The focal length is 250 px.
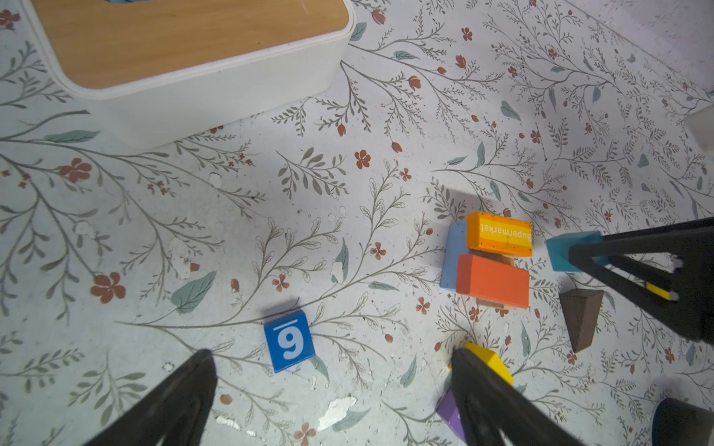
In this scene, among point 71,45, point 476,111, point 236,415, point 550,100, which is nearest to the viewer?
point 71,45

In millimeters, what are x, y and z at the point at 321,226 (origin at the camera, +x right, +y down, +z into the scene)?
(-13, 5, 210)

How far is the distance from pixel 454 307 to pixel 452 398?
0.231ft

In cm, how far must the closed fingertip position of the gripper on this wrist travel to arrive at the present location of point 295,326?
9.0

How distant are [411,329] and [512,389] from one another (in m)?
0.16

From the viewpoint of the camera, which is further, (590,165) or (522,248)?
(590,165)

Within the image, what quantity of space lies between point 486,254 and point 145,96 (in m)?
0.27

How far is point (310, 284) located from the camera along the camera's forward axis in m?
0.20

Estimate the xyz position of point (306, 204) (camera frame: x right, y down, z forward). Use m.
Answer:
(-0.025, -0.012, 0.209)

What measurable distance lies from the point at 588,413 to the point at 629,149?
1.114ft

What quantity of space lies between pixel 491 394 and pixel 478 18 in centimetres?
38.8

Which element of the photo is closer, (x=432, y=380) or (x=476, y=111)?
(x=432, y=380)

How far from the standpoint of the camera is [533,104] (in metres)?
0.32

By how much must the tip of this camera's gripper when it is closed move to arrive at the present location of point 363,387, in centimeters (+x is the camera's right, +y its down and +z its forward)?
(2.2, 7.4, 10.6)

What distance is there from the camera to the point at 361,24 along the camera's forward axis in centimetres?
25.4

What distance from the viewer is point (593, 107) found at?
351 millimetres

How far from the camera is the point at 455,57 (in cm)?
28.6

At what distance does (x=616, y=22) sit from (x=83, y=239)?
0.75 meters

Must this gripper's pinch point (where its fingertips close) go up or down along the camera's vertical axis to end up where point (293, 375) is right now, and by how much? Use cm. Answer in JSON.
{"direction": "down", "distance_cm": 5.7}

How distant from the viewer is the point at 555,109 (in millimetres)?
325

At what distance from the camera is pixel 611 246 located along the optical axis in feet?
0.64

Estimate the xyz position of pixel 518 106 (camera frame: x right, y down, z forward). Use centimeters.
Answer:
(22.4, -13.1, 30.6)

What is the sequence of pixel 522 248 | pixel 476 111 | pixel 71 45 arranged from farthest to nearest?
1. pixel 476 111
2. pixel 522 248
3. pixel 71 45

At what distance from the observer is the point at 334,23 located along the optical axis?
173 millimetres

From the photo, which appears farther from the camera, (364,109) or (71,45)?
(364,109)

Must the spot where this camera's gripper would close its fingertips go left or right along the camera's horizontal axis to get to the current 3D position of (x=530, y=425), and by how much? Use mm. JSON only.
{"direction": "right", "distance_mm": 48}

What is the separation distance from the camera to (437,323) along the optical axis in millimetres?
229
